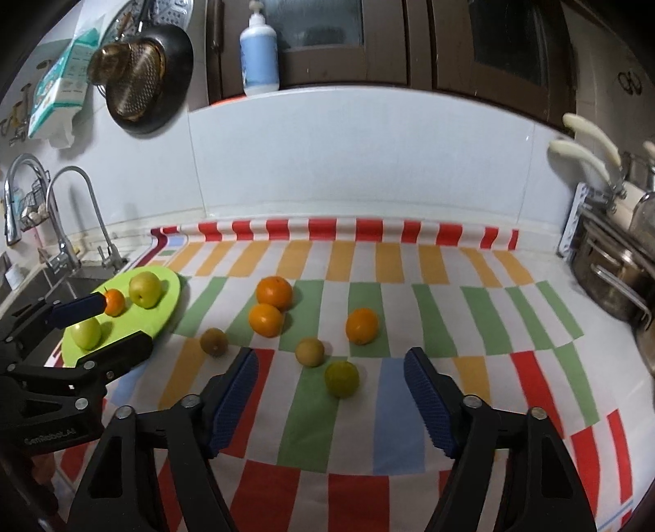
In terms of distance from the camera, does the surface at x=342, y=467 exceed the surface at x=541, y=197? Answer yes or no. No.
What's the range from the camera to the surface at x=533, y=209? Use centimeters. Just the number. 35
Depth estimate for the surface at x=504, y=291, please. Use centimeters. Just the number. 29
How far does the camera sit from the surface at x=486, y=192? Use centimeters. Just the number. 35
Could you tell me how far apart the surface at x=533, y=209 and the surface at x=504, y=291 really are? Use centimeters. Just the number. 21
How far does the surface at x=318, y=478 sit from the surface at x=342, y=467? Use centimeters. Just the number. 2
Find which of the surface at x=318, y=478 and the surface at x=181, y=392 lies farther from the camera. surface at x=181, y=392
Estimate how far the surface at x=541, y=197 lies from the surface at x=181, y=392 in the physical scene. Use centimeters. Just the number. 61
